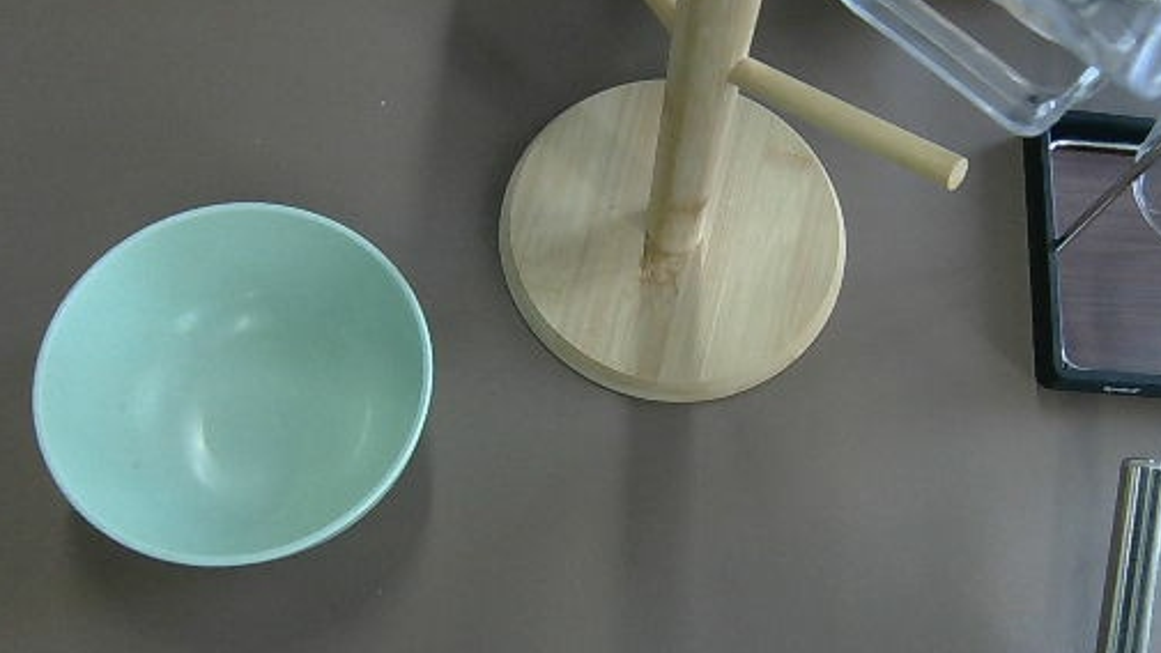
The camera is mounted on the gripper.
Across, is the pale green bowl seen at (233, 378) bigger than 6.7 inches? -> Nope.
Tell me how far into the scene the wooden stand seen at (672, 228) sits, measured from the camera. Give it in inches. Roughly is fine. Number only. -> 17
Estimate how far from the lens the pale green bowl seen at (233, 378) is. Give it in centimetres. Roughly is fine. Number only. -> 42
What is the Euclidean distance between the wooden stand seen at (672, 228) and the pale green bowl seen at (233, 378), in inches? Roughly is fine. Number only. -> 7
